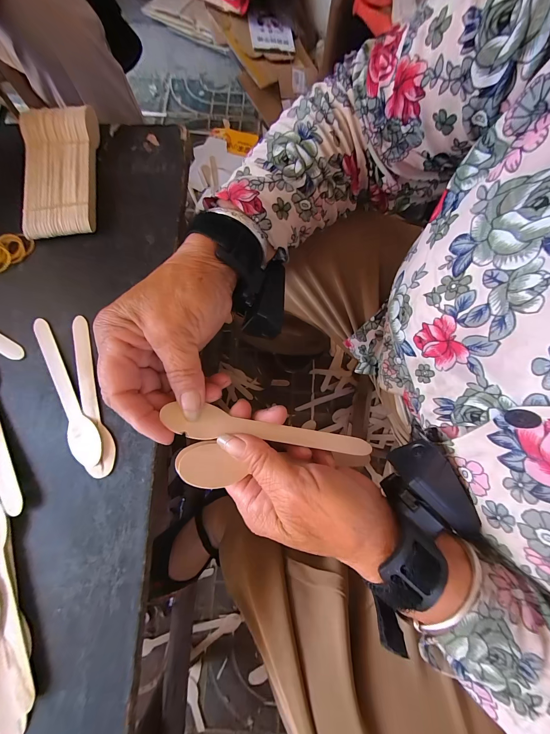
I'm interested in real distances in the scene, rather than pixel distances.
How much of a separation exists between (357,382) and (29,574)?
2.075 ft

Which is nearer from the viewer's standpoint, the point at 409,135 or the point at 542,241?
the point at 542,241

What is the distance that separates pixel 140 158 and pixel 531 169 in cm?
37.6

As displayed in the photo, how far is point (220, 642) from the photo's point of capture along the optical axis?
574 millimetres

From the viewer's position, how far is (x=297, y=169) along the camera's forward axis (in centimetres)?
21.5

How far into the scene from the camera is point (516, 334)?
151 millimetres

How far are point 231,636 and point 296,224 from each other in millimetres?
768

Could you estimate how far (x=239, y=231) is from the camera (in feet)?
0.651

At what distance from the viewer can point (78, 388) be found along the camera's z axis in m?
0.260

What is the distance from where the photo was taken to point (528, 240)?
146mm

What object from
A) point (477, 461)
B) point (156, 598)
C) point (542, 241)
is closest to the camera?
point (542, 241)

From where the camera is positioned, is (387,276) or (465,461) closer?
(465,461)

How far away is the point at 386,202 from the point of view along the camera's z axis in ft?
0.929

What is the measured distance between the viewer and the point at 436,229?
201 mm

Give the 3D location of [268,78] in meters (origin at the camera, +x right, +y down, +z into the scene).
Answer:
(-0.018, -0.868, 0.835)

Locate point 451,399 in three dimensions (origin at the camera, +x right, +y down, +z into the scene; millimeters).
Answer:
(122, 23, 191)

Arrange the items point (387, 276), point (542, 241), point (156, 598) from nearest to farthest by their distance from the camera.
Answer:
point (542, 241), point (387, 276), point (156, 598)

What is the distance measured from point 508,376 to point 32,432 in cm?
36.9

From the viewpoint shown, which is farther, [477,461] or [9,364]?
[9,364]

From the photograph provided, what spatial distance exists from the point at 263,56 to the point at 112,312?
44.32 inches

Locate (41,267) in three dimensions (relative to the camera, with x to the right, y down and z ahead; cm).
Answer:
(-24.9, -10.6, 29.6)

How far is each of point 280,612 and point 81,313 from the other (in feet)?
1.174

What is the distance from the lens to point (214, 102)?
0.937 metres
